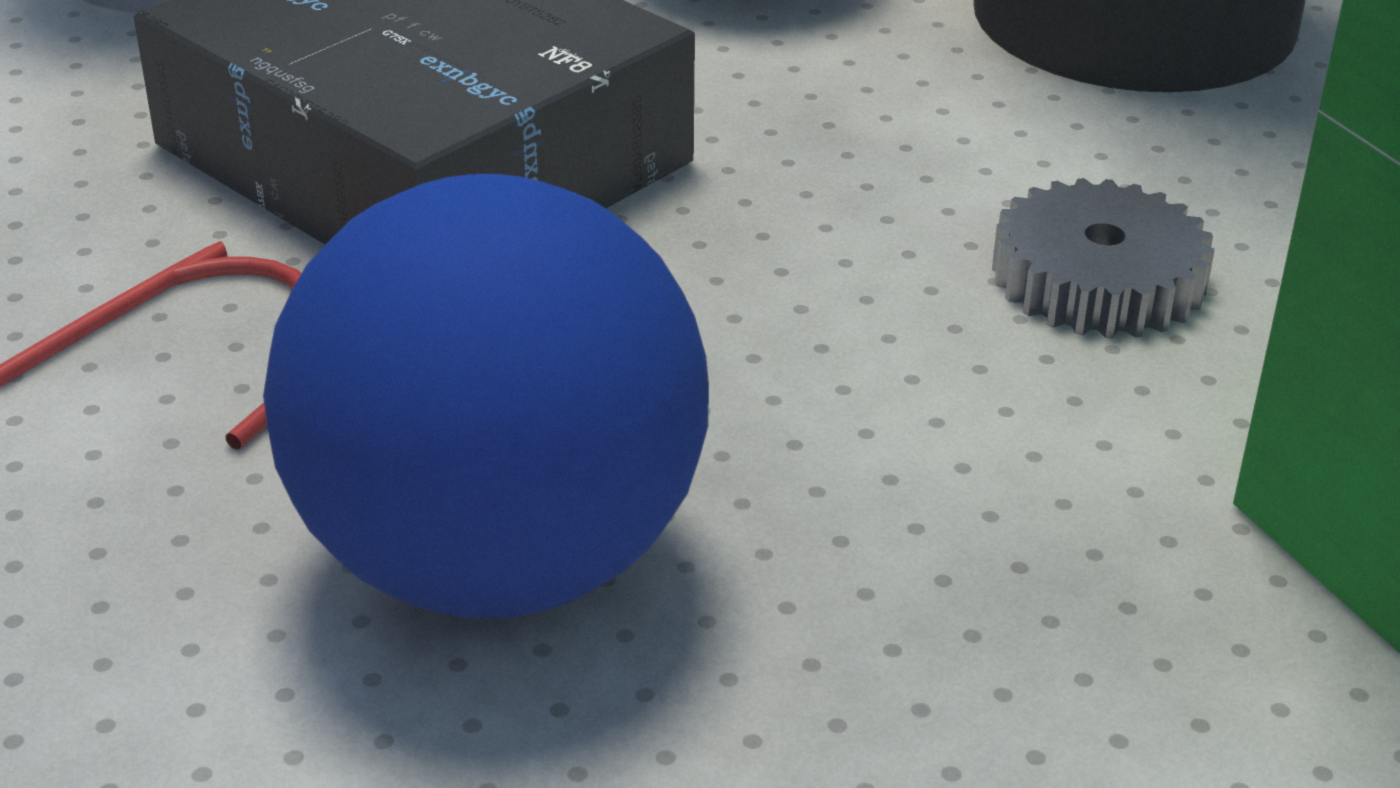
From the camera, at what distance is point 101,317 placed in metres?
0.381

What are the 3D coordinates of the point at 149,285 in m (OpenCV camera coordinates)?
(-0.104, -0.020, 0.389)

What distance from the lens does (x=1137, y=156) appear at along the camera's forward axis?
437 millimetres

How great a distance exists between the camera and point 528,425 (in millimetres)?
281

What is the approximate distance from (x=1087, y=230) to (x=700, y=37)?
0.397 feet

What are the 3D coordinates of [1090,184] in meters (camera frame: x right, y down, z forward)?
(0.077, -0.041, 0.409)

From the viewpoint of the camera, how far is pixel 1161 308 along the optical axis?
1.257 ft

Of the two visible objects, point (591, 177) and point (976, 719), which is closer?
point (976, 719)

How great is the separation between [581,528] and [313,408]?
0.134ft

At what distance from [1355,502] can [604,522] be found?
0.117 metres

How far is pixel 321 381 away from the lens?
0.940ft

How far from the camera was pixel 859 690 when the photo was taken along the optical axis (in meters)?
0.311

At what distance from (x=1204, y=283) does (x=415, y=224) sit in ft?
0.546

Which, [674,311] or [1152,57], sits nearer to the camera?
[674,311]

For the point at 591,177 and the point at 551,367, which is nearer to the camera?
the point at 551,367

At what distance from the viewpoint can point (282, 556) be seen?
333 millimetres

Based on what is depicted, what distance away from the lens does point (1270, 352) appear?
0.325m
